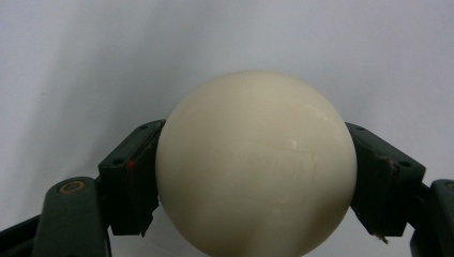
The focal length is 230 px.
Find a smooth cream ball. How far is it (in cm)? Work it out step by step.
Location: (256, 157)
Opposite edges: (156, 164), (356, 164)
Apparent span = 356 - 156 = 200 px
Physical span ≈ 6.7 cm
Distance from the camera = focal length · physical span / apparent span = 230 · 6.7 / 200 = 7.7 cm
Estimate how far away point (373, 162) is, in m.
0.076
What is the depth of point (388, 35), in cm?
10.6
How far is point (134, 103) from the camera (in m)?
0.116
